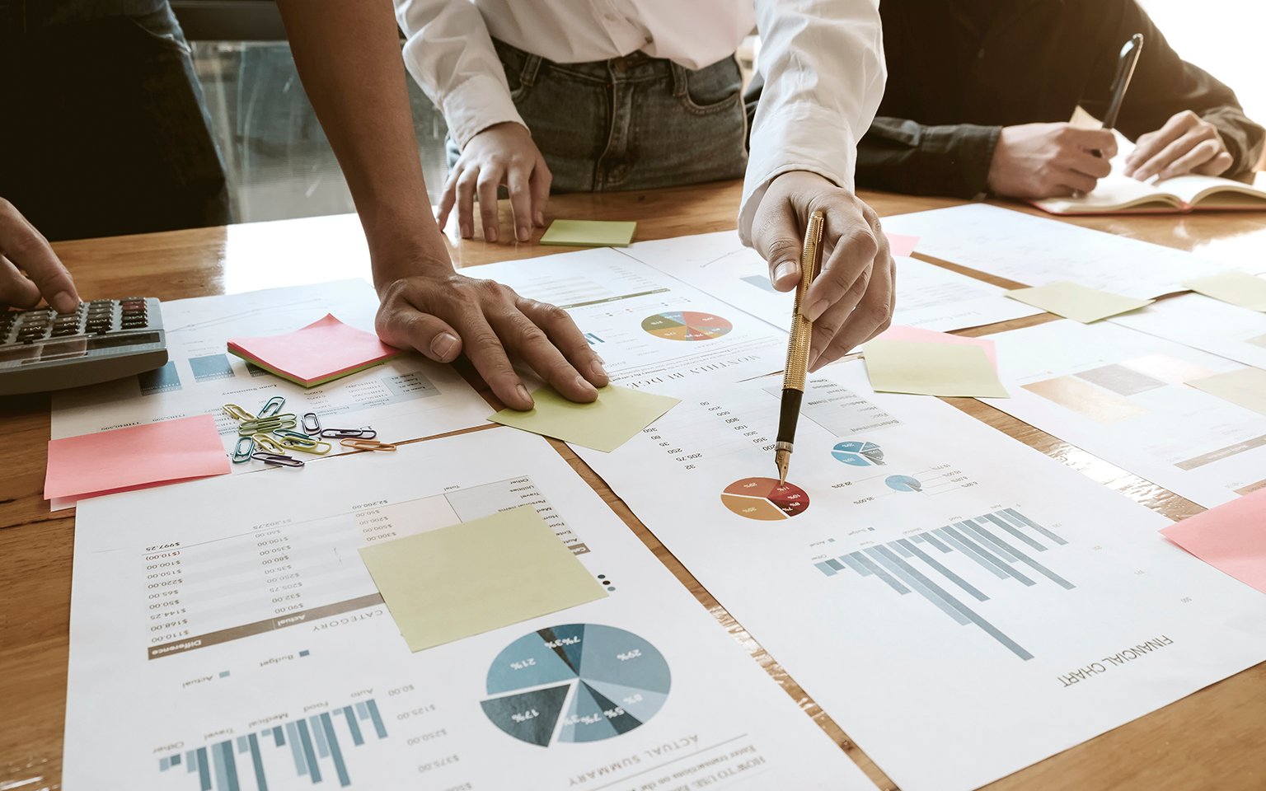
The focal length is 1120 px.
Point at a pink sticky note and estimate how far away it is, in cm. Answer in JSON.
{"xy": [134, 457], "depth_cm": 48.5}
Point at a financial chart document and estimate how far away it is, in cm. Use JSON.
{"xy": [250, 386], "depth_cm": 55.6}
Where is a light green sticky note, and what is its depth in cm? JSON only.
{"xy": [477, 576], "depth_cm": 41.3}
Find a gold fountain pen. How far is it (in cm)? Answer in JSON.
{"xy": [796, 351], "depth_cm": 52.0}
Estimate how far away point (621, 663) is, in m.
0.38
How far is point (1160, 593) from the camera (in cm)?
41.7
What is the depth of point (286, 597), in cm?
40.3
